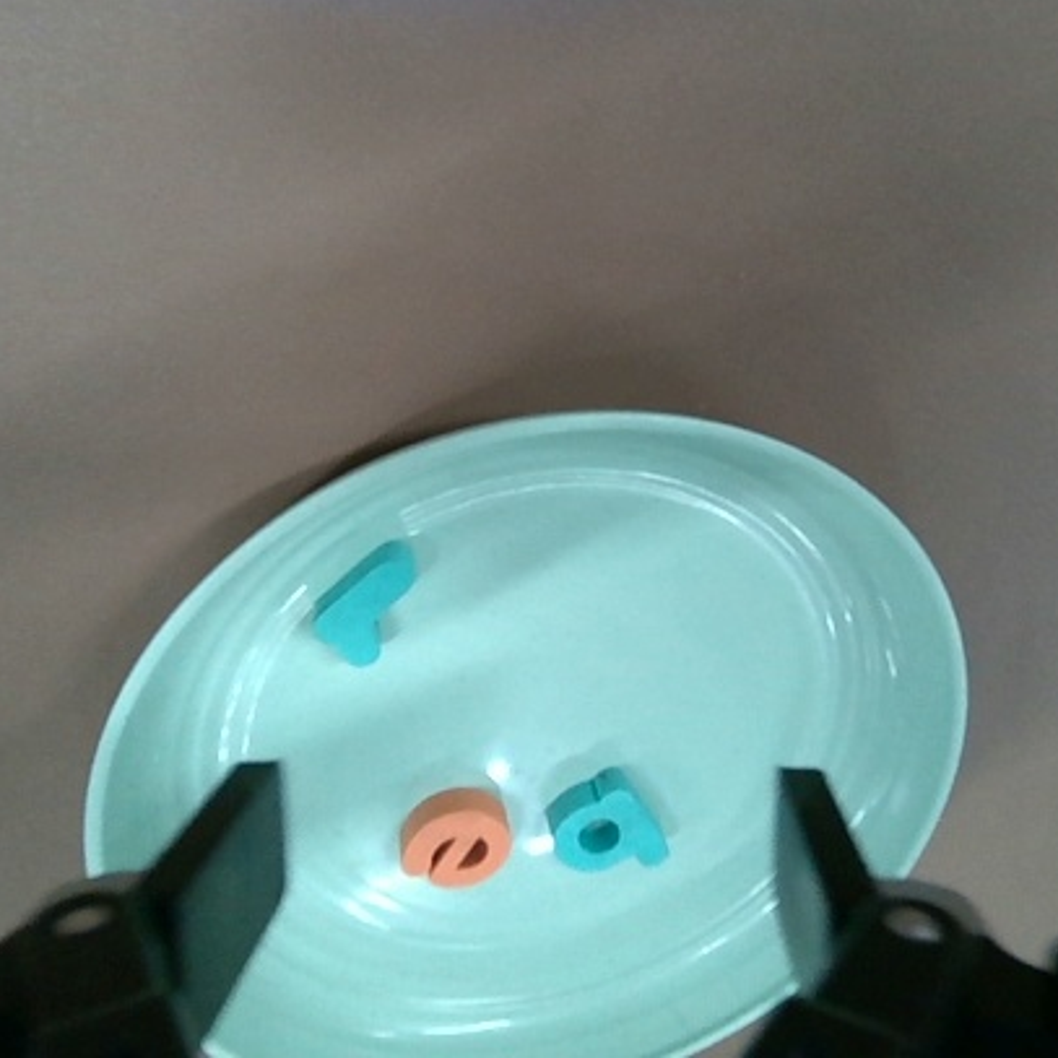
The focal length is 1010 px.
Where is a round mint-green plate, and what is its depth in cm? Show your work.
Pixel: (669, 601)
Edge pixels: (105, 735), (960, 735)
Size in pixels = 960 - 105 = 855 px
Real size ≈ 19.2 cm
Depth = focal length * real size / size in pixels = 1010 * 19.2 / 855 = 22.7 cm
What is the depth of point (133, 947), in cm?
10.6
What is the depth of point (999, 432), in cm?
24.9
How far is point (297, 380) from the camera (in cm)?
20.0
